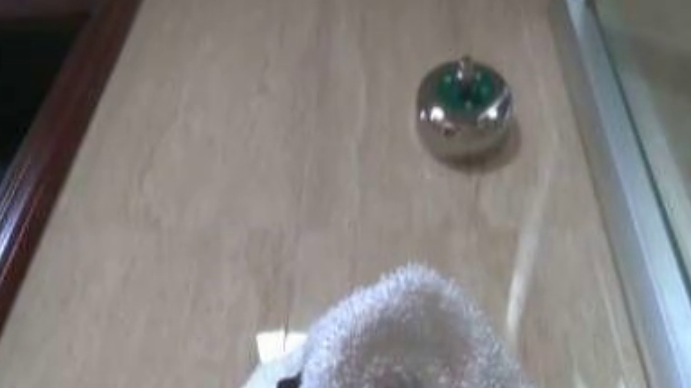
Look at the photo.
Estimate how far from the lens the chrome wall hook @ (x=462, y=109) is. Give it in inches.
about 20.4 in

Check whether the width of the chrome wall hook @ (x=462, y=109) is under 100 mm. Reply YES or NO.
YES

